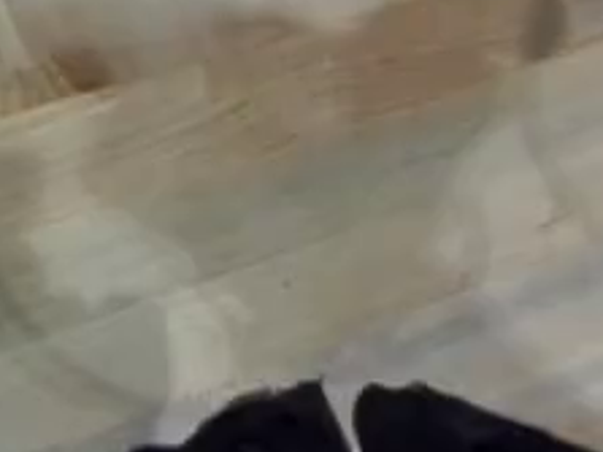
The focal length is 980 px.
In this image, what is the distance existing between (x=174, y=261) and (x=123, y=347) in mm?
44

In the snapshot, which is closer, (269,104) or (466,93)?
(269,104)

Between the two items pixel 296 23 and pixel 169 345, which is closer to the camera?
pixel 169 345

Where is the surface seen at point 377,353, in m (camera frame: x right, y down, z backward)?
(0.034, 0.060, -0.470)

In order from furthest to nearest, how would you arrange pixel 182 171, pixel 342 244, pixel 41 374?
pixel 342 244
pixel 182 171
pixel 41 374

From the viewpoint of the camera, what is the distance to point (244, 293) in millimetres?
441

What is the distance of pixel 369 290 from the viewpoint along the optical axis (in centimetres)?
46.9

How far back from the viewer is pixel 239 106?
0.442 meters

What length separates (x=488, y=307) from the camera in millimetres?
498

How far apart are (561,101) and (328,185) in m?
0.130

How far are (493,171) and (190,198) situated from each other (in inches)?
6.06

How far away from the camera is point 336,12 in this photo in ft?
1.520

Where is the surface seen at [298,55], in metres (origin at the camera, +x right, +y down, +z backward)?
(-0.003, -0.075, -0.455)

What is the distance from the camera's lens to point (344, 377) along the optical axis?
1.516 ft

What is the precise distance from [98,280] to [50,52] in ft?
0.315

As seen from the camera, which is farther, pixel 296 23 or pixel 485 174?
pixel 485 174

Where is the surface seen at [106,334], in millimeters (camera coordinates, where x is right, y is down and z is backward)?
(-82, 46, -412)

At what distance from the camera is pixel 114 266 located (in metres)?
0.415

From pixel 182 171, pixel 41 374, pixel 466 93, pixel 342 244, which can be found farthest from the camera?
pixel 466 93

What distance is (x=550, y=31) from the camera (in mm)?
514

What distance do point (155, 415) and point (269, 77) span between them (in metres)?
0.157

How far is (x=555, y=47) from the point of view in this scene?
515 millimetres

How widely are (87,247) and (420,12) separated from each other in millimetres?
191
